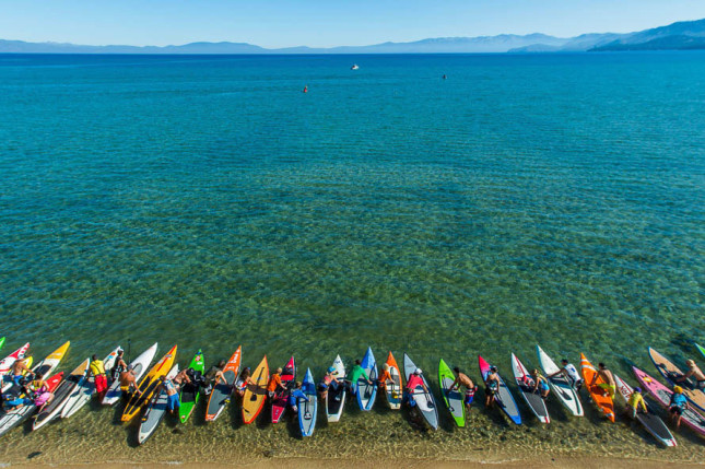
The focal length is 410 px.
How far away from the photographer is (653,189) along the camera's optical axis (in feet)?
132

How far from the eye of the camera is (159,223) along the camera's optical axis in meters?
34.2

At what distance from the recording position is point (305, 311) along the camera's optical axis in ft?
79.2

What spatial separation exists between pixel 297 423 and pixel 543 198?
104ft

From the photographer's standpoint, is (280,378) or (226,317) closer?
(280,378)

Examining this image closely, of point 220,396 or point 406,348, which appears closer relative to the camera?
point 220,396

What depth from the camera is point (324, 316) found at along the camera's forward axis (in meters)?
23.7

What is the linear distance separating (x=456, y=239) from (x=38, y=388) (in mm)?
26415

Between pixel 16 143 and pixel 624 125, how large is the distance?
92.2m

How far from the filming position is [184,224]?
34094mm

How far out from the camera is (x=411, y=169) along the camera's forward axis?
47250mm

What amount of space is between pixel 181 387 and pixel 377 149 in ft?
143

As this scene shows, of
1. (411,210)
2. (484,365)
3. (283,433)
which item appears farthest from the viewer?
(411,210)

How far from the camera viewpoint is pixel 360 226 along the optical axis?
33.8m

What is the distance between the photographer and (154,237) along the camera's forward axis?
31922mm

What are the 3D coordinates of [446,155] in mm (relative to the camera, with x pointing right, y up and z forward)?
(12097, 10128, 52469)

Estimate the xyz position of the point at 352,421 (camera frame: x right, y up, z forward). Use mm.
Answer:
(0, -7893, 17219)

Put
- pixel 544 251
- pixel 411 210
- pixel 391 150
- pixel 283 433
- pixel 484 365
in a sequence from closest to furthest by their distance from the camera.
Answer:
pixel 283 433 → pixel 484 365 → pixel 544 251 → pixel 411 210 → pixel 391 150

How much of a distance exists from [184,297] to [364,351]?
39.2ft

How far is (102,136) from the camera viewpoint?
6288 centimetres

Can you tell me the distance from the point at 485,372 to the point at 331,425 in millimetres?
7738

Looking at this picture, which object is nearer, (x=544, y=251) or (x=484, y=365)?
(x=484, y=365)

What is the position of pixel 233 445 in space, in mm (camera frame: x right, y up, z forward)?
(-4712, -8343, 16125)
